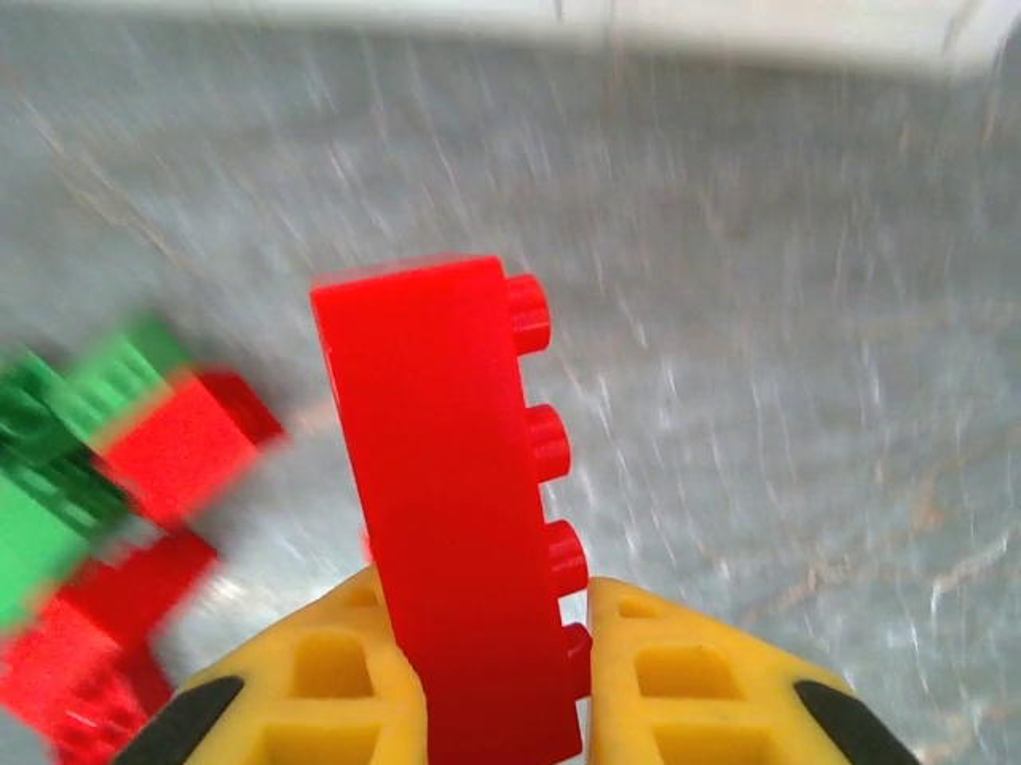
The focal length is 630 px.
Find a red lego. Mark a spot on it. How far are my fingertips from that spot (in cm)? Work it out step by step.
Where the fingertips would meet: pixel (519, 611), depth ≈ 9.3 cm
Red lego: pixel (211, 429), depth ≈ 18.8 cm
Forward = object depth - fingertip depth = 18.8 - 9.3 = 9.5 cm
Right of the fingertips ≈ -9.3 cm
Down from the fingertips ≈ -1.9 cm
Straight-line distance = sqrt(forward^2 + right^2 + down^2) = sqrt(9.5^2 + (-9.3)^2 + (-1.9)^2) = 13.4 cm
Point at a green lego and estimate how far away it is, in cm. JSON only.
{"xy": [122, 375], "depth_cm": 18.9}
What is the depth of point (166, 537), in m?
0.212
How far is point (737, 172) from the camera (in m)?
0.222
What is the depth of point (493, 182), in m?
0.219
